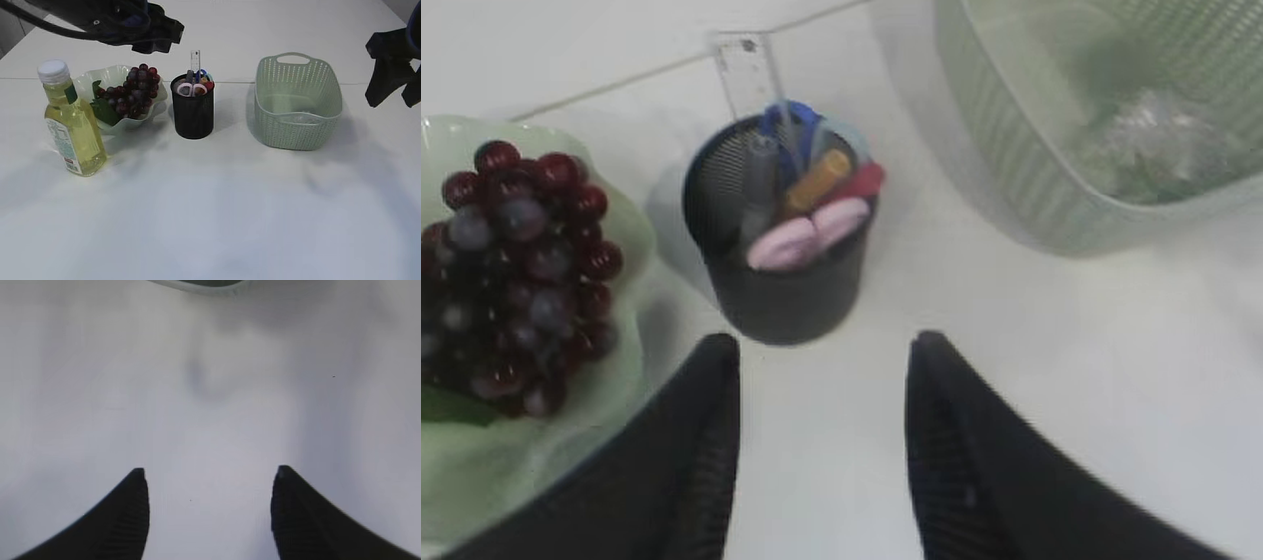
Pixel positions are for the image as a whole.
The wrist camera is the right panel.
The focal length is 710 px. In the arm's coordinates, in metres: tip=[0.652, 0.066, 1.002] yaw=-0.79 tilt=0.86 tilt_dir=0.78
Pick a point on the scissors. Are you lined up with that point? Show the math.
Scissors: at (808, 234)
Going straight down, the gripper lands at: (818, 507)
Error right in the image ≈ -0.005 m
Error up in the image ≈ 0.085 m
Image right, in the arm's axes = (cos(yaw), sin(yaw)) = (cos(-0.79), sin(-0.79)) = (0.704, -0.710)
Image up, in the arm's axes = (-sin(yaw), cos(yaw)) = (0.710, 0.704)
Move = error right * image right + error up * image up = -0.005 * (0.704, -0.710) + 0.085 * (0.710, 0.704) = (0.057, 0.063) m
Target = tip + move = (0.652, 0.066) + (0.057, 0.063) = (0.709, 0.129) m
Distance to move = sqrt(0.057^2 + 0.063^2) = 0.085 m
Lined up (within 0.02 m)? 0.085 >= 0.02, so no
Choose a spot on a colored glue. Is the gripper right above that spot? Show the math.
Colored glue: at (818, 178)
Going straight down, the gripper lands at: (818, 507)
Error right in the image ≈ -0.001 m
Error up in the image ≈ 0.112 m
Image right, in the arm's axes = (cos(yaw), sin(yaw)) = (cos(-0.79), sin(-0.79)) = (0.704, -0.710)
Image up, in the arm's axes = (-sin(yaw), cos(yaw)) = (0.710, 0.704)
Move = error right * image right + error up * image up = -0.001 * (0.704, -0.710) + 0.112 * (0.710, 0.704) = (0.079, 0.080) m
Target = tip + move = (0.652, 0.066) + (0.079, 0.080) = (0.731, 0.146) m
Distance to move = sqrt(0.079^2 + 0.080^2) = 0.112 m
Lined up (within 0.02 m)? 0.112 >= 0.02, so no
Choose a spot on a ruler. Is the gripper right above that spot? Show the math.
Ruler: at (746, 74)
Going straight down, the gripper lands at: (818, 507)
Error right in the image ≈ -0.047 m
Error up in the image ≈ 0.255 m
Image right, in the arm's axes = (cos(yaw), sin(yaw)) = (cos(-0.79), sin(-0.79)) = (0.704, -0.710)
Image up, in the arm's axes = (-sin(yaw), cos(yaw)) = (0.710, 0.704)
Move = error right * image right + error up * image up = -0.047 * (0.704, -0.710) + 0.255 * (0.710, 0.704) = (0.148, 0.213) m
Target = tip + move = (0.652, 0.066) + (0.148, 0.213) = (0.800, 0.279) m
Distance to move = sqrt(0.148^2 + 0.213^2) = 0.259 m
Lined up (within 0.02 m)? 0.259 >= 0.02, so no
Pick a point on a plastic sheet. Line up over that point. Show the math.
Plastic sheet: at (1151, 138)
Going straight down, the gripper lands at: (818, 507)
Error right in the image ≈ 0.180 m
Error up in the image ≈ 0.183 m
Image right, in the arm's axes = (cos(yaw), sin(yaw)) = (cos(-0.79), sin(-0.79)) = (0.704, -0.710)
Image up, in the arm's axes = (-sin(yaw), cos(yaw)) = (0.710, 0.704)
Move = error right * image right + error up * image up = 0.180 * (0.704, -0.710) + 0.183 * (0.710, 0.704) = (0.257, 0.001) m
Target = tip + move = (0.652, 0.066) + (0.257, 0.001) = (0.909, 0.067) m
Distance to move = sqrt(0.257^2 + 0.001^2) = 0.257 m
Already lined up (within 0.02 m)? 0.257 >= 0.02, so no
